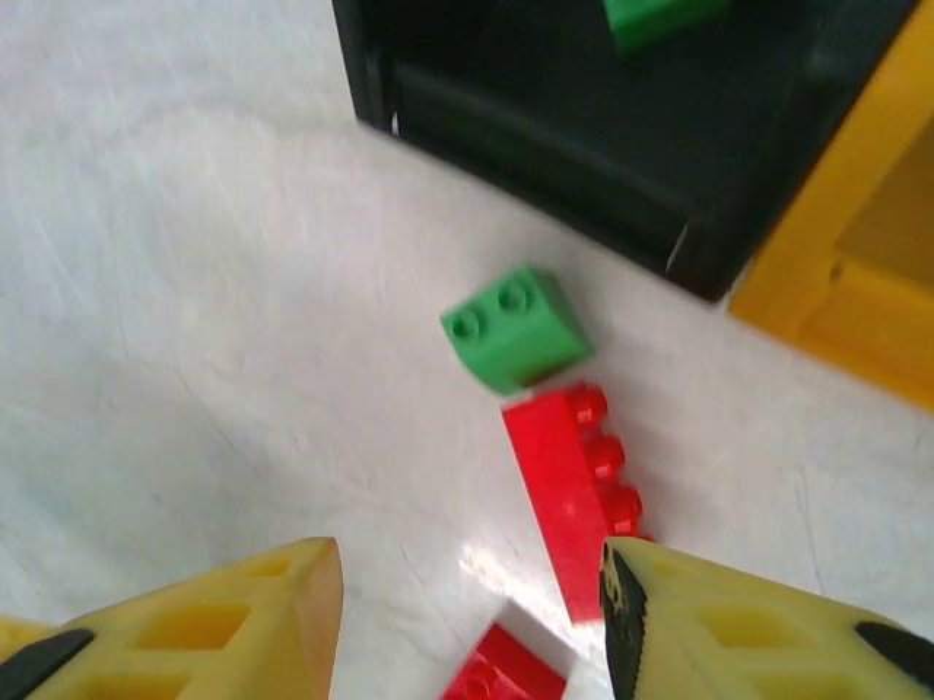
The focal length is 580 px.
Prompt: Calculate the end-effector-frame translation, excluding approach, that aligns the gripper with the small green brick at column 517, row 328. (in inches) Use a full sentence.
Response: Depth aside, aligning with the small green brick at column 517, row 328 needs a move of 0.6 inches right and 0.3 inches up.

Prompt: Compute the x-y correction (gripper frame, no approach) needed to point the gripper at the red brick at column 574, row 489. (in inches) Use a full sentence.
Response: To line the gripper up with the red brick at column 574, row 489 in its own frame, it should move 1.2 inches right and 1.2 inches down.

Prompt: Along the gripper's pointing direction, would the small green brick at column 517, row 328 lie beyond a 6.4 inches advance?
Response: No

